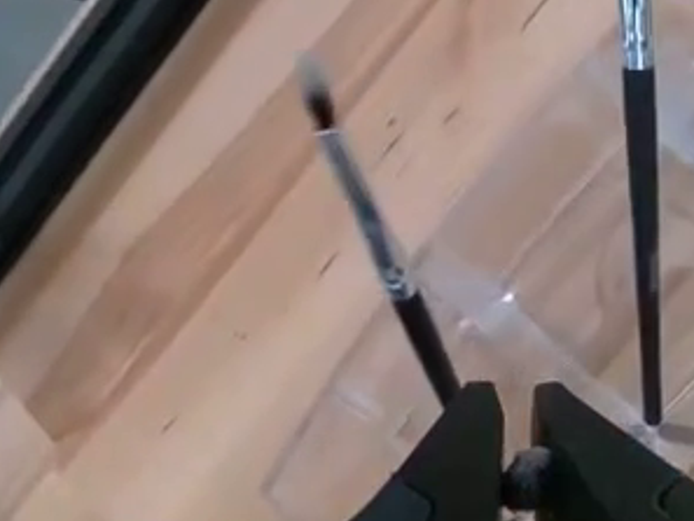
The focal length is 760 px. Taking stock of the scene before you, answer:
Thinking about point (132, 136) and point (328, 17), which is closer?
point (328, 17)

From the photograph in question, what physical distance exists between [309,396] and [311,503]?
34 millimetres

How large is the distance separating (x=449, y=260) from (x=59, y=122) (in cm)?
14.2

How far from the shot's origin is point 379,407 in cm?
23.7

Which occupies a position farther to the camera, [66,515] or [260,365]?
[66,515]

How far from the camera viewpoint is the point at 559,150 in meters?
0.22

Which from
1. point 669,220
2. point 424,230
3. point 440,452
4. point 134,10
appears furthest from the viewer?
point 134,10

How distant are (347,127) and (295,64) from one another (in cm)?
2.9

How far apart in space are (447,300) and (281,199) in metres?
0.07

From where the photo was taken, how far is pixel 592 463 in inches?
2.96

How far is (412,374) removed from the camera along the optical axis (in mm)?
234

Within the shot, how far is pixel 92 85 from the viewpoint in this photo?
268 millimetres

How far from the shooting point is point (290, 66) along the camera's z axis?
0.844 feet

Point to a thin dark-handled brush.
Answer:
[375,251]

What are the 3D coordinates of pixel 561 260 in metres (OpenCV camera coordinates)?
(0.064, 0.000, 0.219)

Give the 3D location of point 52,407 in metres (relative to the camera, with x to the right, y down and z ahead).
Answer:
(-0.104, 0.053, 0.284)

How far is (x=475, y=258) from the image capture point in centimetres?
22.9

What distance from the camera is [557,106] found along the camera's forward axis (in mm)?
223
